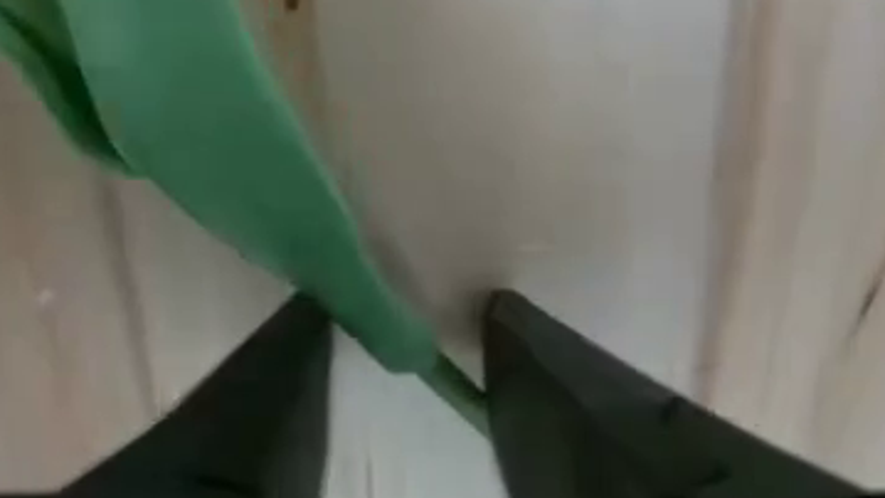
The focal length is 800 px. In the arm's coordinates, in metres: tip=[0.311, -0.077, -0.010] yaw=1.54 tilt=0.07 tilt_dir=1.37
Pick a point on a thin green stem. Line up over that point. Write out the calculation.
Thin green stem: at (447, 380)
Spot straight below the gripper: (406, 328)
Gap right in the picture ~ 0.005 m
Gap up in the picture ~ -0.005 m
Picture right, in the arm's axes = (cos(yaw), sin(yaw)) = (cos(1.54), sin(1.54)) = (0.031, 1.000)
Picture up, in the arm's axes = (-sin(yaw), cos(yaw)) = (-1.000, 0.031)
Move = gap right * picture right + gap up * picture up = 0.005 * (0.031, 1.000) + (-0.005) * (-1.000, 0.031) = (0.005, 0.005) m
Target = tip + move = (0.311, -0.077) + (0.005, 0.005) = (0.316, -0.072) m
Length of the move = sqrt(0.005**2 + 0.005**2) = 0.007 m
Already lined up (within 0.02 m)? 0.007 < 0.02, so yes
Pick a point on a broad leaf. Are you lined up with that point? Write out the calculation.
Broad leaf: at (146, 40)
Spot straight below the gripper: (406, 328)
Gap right in the picture ~ -0.030 m
Gap up in the picture ~ 0.041 m
Picture right, in the arm's axes = (cos(yaw), sin(yaw)) = (cos(1.54), sin(1.54)) = (0.031, 1.000)
Picture up, in the arm's axes = (-sin(yaw), cos(yaw)) = (-1.000, 0.031)
Move = gap right * picture right + gap up * picture up = -0.030 * (0.031, 1.000) + 0.041 * (-1.000, 0.031) = (-0.042, -0.029) m
Target = tip + move = (0.311, -0.077) + (-0.042, -0.029) = (0.269, -0.106) m
Length of the move = sqrt((-0.042)**2 + (-0.029)**2) = 0.051 m
Lined up (within 0.02 m)? 0.051 >= 0.02, so no
